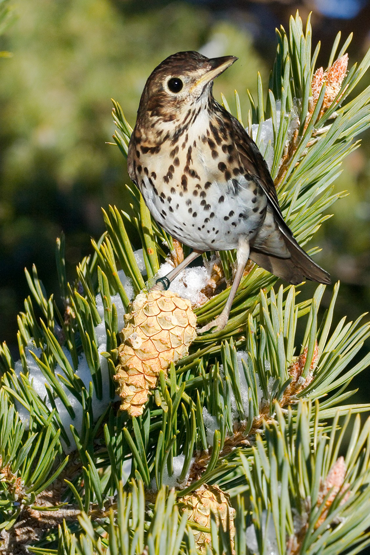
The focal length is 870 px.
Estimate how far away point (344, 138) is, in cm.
38.5
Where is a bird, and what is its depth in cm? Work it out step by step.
Location: (209, 178)
Edges: (154, 68), (296, 284)
Size in the image = sqrt((296 - 154)^2 + (284 - 68)^2) = 258 px
Actual size: about 12.8 cm
Depth = focal length * actual size / size in the image = 870 * 12.8 / 258 = 43.2 cm
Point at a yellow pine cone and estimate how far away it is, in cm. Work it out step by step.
Location: (152, 344)
Edges: (123, 410), (174, 293)
Size in the image = sqrt((174 - 123)^2 + (410 - 293)^2) = 128 px
Actual size: about 4.7 cm
Depth = focal length * actual size / size in the image = 870 * 4.7 / 128 = 31.9 cm
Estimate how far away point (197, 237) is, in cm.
40.7
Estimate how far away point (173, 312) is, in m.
0.325
